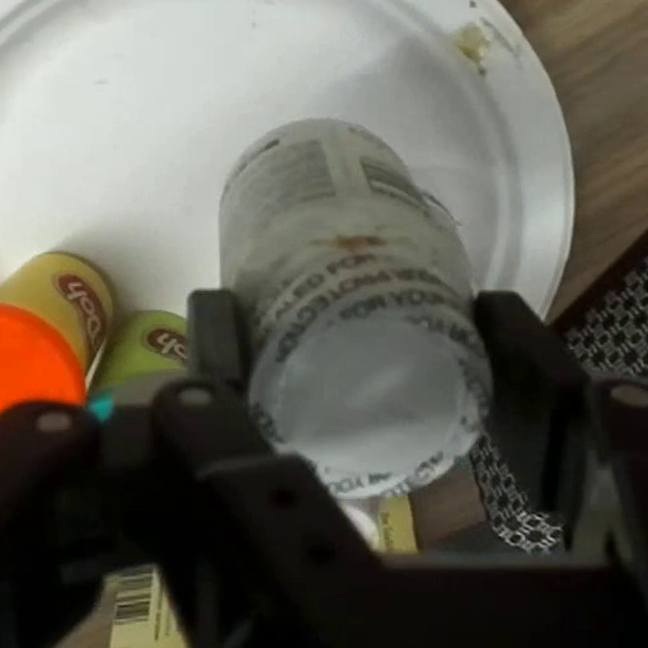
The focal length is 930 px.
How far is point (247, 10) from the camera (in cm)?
27.1
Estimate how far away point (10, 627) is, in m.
0.102
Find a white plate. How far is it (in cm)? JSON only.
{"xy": [192, 14], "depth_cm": 27.2}
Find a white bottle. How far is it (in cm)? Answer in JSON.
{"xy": [344, 268], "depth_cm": 15.2}
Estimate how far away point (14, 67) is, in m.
0.279
